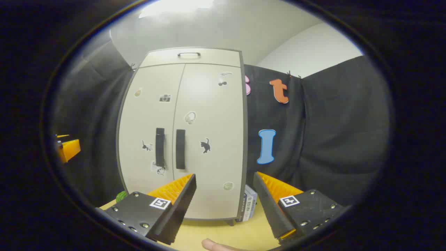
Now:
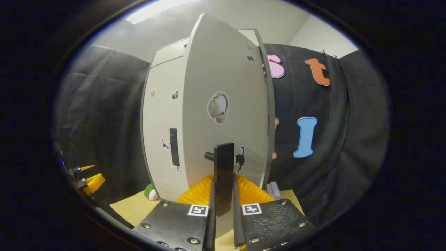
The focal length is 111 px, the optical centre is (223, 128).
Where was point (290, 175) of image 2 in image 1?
hidden
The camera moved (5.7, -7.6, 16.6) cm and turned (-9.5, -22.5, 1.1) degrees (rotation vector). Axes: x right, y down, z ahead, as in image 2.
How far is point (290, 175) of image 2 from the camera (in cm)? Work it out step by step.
Same point in image 1: hidden, so can't triangulate
Depth by eye ≈ 41.3 cm
